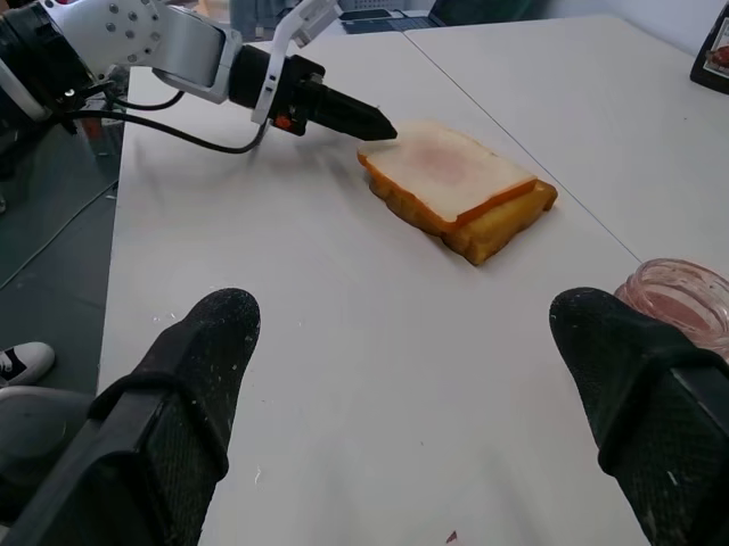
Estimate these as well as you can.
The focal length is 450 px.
Between point (354, 447) and point (213, 418), which is nearer the lens? Use a full sentence.

From the camera's viewpoint, the closer of point (213, 418) and point (354, 447) is point (213, 418).

What's the camera depth reading for point (213, 352)? Use a full sentence.

The camera sees point (213, 352) at a depth of 7.8cm.

Estimate the distance between the camera and point (466, 448). Use a full sentence.

From the lens, point (466, 448) is about 23.8cm away.

Are the camera and point (604, 191) less than 80cm apart? Yes or no?

Yes.

Check if point (328, 439) is closer to camera than point (499, 121). Yes or no?

Yes.

Kindly provide the distance between point (499, 121) and point (213, 352). Use a full sentence.

A straight line from point (499, 121) to point (213, 352) would be 49.0cm long.

Taking depth into account, what's the distance between point (604, 191) and point (466, 448)? Use a full sentence.

The distance of point (604, 191) from point (466, 448) is about 29.5cm.

Can you estimate how far point (213, 418) is from point (328, 439)? Use a full sentence.

The actual distance between point (328, 439) and point (213, 418) is close to 17.6cm.

